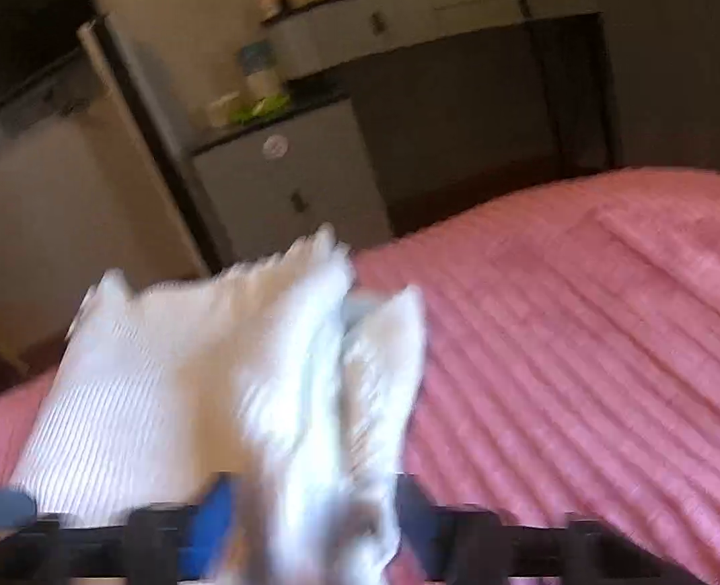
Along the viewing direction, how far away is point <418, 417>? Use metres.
0.195 metres
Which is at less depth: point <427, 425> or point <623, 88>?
point <427, 425>
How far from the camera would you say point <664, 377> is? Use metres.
0.176 metres
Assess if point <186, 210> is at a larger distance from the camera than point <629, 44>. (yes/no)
yes
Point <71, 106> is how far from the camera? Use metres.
1.372 metres
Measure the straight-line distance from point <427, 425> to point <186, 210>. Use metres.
1.288 metres
